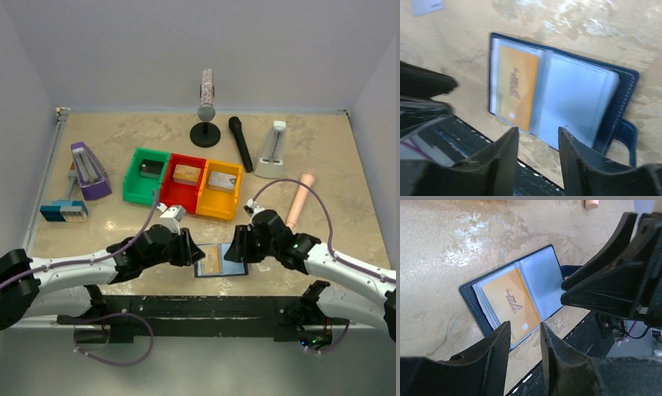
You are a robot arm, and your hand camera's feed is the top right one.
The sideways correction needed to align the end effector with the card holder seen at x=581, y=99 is 4 cm right.
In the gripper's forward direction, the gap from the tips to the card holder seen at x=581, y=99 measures 2 cm.
